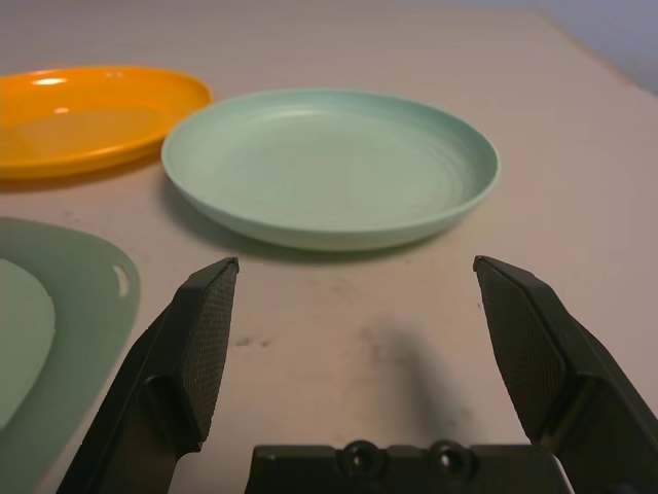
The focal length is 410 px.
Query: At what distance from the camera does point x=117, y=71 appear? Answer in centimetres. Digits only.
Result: 33.5
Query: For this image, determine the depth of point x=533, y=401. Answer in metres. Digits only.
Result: 0.089
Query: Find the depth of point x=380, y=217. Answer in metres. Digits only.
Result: 0.212
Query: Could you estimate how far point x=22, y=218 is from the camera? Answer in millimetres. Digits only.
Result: 213
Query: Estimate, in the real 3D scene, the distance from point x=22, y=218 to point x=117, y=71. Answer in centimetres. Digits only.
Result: 18.0
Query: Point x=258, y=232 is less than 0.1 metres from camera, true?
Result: No.
